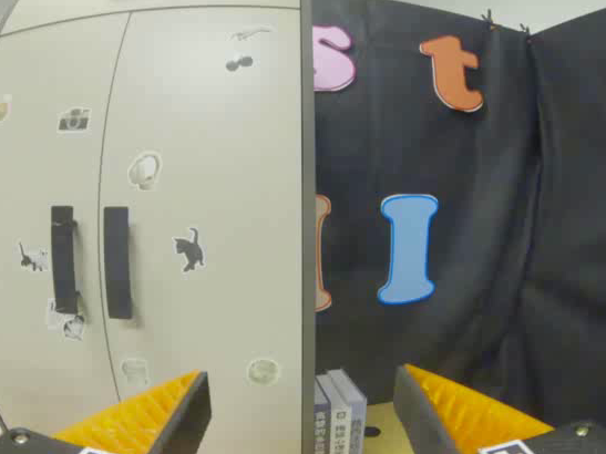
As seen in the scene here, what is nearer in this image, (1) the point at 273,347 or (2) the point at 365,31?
(1) the point at 273,347

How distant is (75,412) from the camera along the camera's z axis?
16.59 inches

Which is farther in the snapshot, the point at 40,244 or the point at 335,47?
the point at 335,47

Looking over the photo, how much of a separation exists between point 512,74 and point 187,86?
102.4 centimetres

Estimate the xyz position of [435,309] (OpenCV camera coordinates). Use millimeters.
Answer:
(388, 273, 964)

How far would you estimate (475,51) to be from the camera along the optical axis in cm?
95.4

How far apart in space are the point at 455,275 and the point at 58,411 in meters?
1.023

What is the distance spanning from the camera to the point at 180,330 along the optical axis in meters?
0.478

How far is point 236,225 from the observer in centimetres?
50.9

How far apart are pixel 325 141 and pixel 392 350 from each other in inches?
27.72

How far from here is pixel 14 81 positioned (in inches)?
16.39

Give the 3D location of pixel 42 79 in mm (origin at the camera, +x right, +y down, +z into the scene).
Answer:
(-438, -284, 433)

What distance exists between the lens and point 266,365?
50.7 centimetres

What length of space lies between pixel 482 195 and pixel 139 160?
0.893 meters

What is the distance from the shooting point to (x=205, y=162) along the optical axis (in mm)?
504

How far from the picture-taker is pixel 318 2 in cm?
90.3

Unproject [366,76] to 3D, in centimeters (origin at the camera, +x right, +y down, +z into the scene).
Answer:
(18.1, -48.4, 92.2)

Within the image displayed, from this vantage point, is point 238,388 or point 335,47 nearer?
point 238,388

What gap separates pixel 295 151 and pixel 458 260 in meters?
0.671

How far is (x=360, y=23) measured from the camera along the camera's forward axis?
91.7 centimetres

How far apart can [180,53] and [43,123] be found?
0.848 feet
